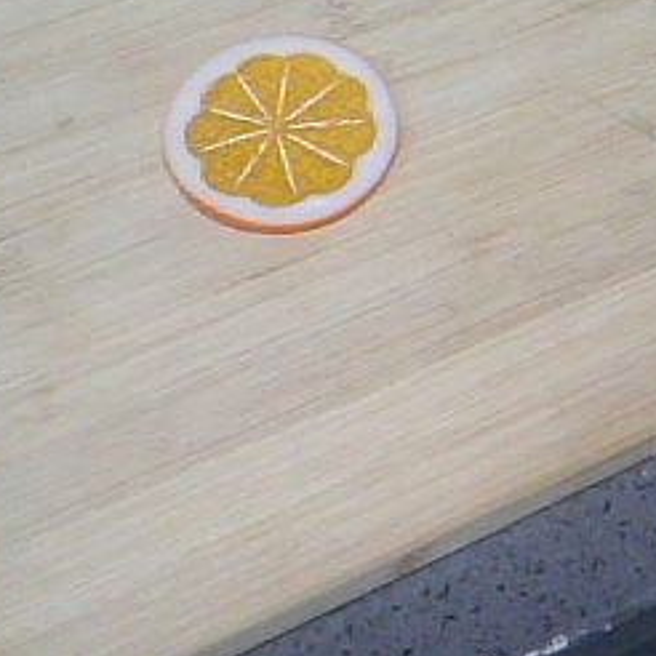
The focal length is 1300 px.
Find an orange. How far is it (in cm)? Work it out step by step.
Location: (281, 129)
Endpoints: (166, 133), (396, 133)
Span in the image = 396 − 166 = 230 px
True span ≈ 5.5 cm
Depth = focal length × true span / span in the image = 1300 × 5.5 / 230 = 31.1 cm
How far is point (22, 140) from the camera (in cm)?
31.8
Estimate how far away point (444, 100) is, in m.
0.330
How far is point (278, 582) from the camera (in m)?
0.262
